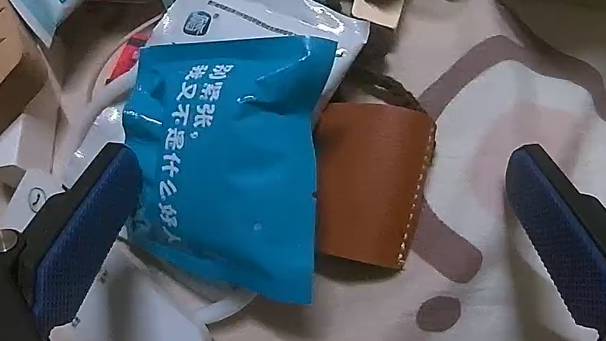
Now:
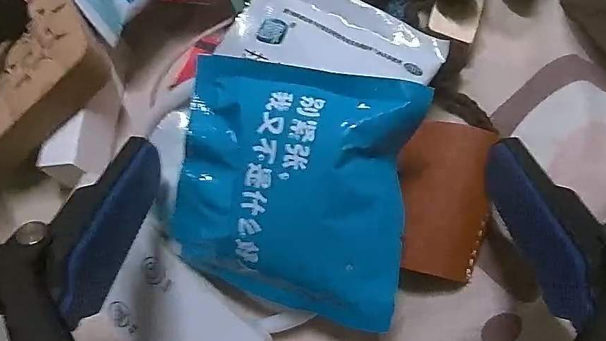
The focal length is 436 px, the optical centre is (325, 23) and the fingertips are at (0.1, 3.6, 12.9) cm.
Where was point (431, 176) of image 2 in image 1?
[360, 160]
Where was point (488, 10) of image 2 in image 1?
out of view
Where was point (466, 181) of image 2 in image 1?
[394, 163]
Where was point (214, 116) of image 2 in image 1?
[147, 97]
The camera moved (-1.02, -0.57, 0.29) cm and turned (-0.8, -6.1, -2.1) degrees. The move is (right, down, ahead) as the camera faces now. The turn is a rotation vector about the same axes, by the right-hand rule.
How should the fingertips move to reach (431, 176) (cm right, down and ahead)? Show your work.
Match in image 1: (360, 160)
Lens distortion: too large to triangulate
Depth ≈ 11.1 cm
Right of the camera ≈ 2.9 cm
Down from the camera ≈ 4.1 cm
Offset = (right, down, depth) - fingertips = (2.9, 4.1, 11.1) - (0.1, 3.6, 12.9) = (2.8, 0.5, -1.8) cm
Would closing now pinch that exact spot? maybe
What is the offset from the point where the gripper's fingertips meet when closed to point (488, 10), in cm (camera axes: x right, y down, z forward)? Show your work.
Match in image 1: out of view, so can't triangulate
Depth ≈ 16.1 cm
Right of the camera ≈ 6.3 cm
Down from the camera ≈ -0.5 cm
Offset = (right, down, depth) - fingertips = (6.3, -0.5, 16.1) - (0.1, 3.6, 12.9) = (6.2, -4.1, 3.2) cm
Would closing now pinch that exact spot? no
